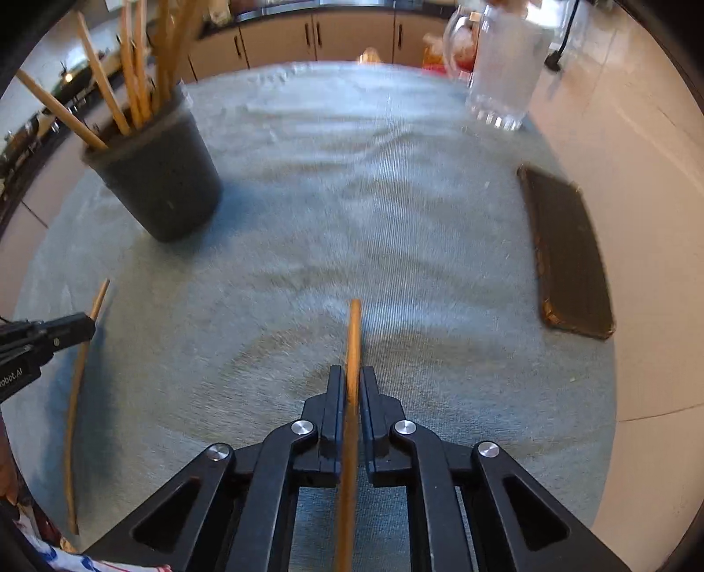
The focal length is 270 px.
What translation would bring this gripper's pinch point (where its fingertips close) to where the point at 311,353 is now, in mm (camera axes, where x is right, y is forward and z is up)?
(-20, 12, 10)

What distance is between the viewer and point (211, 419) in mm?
127

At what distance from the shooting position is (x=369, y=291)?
0.506ft

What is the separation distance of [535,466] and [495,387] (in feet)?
0.198

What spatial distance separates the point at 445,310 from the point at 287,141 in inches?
7.88

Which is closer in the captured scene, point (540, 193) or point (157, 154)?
point (157, 154)

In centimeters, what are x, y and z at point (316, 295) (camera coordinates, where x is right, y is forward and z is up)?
(-1.8, 15.4, 0.5)

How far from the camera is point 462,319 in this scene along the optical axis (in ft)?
0.479

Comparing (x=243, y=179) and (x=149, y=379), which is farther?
(x=243, y=179)

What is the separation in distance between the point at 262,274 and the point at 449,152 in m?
0.192

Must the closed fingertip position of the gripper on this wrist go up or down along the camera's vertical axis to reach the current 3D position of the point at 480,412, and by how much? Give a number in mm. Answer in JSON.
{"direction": "down", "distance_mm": 23}

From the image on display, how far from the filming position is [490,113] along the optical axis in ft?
0.756

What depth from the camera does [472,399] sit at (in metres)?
0.129

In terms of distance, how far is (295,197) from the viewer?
0.184m

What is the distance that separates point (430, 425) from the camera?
0.409 ft

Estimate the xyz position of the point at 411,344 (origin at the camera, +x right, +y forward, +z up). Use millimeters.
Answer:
(35, 142, -22)

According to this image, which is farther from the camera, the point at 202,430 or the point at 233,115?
the point at 233,115

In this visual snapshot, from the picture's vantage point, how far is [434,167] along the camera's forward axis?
0.195 metres

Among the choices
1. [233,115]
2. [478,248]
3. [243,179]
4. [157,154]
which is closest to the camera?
[157,154]

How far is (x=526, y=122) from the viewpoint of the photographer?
0.243m

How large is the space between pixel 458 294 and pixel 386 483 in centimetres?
11.8

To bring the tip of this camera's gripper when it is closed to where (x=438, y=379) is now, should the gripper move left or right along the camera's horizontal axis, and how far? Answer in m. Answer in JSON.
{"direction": "right", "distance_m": 0.048}

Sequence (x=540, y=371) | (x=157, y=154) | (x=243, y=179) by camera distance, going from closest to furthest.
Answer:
1. (x=157, y=154)
2. (x=540, y=371)
3. (x=243, y=179)

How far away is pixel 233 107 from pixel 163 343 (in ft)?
0.983

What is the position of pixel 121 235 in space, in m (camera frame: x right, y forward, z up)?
(-0.213, 0.182, 0.065)

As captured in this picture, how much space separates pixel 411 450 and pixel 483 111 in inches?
13.90

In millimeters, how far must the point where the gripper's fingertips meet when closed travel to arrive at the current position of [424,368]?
41
